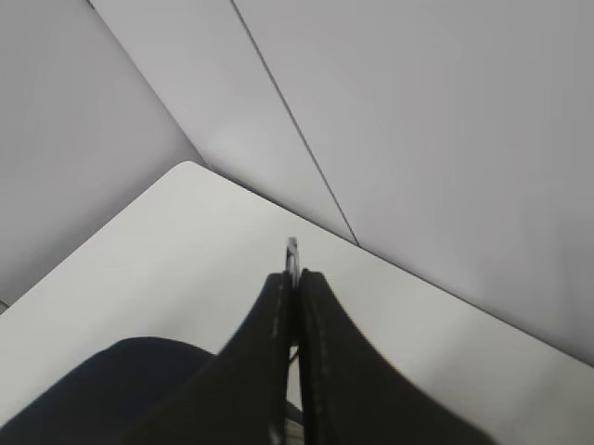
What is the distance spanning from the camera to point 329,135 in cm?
32.5

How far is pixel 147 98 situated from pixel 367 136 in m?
0.491

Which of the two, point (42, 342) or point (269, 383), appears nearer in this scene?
point (269, 383)

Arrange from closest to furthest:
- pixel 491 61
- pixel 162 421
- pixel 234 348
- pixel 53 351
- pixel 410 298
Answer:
1. pixel 162 421
2. pixel 234 348
3. pixel 491 61
4. pixel 410 298
5. pixel 53 351

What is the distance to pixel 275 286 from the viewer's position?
0.106 meters

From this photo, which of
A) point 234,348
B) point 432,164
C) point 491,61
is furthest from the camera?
point 432,164

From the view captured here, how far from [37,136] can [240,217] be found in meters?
0.317

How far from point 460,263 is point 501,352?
6.2cm

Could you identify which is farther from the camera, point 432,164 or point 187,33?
point 187,33

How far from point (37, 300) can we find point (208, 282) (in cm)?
29.7

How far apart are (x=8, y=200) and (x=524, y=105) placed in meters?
0.666

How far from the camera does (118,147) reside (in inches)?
26.96

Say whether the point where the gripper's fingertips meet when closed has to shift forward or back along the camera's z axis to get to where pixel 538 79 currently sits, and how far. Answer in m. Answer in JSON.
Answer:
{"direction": "forward", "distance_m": 0.047}

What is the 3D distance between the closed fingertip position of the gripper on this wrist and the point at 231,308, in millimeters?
330

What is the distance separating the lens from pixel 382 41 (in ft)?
0.707

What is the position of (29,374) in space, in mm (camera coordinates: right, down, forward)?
(-301, 188, 512)

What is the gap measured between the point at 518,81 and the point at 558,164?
41 millimetres

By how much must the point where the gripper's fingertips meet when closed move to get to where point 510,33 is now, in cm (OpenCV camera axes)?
(7.7, -8.7, 4.3)

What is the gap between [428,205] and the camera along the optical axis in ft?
0.956

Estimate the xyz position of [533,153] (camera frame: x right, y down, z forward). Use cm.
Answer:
(10.0, -2.2, 19.5)

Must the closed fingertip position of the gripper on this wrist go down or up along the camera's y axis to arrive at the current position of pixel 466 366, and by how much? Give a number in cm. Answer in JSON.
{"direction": "down", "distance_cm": 8.1}

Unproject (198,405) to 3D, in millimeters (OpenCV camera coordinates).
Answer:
(-14, 28, 64)

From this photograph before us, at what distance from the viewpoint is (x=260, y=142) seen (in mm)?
454

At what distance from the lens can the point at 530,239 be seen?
0.787ft

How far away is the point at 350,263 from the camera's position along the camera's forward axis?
0.412 metres

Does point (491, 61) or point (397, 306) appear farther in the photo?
point (397, 306)

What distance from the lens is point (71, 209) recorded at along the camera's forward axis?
0.682m
